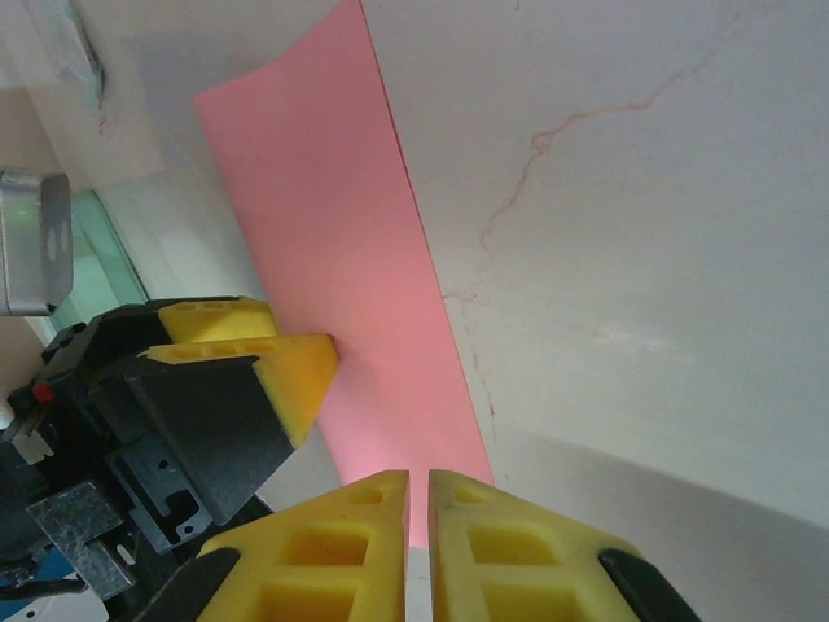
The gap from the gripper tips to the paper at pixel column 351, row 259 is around 0.09 m.
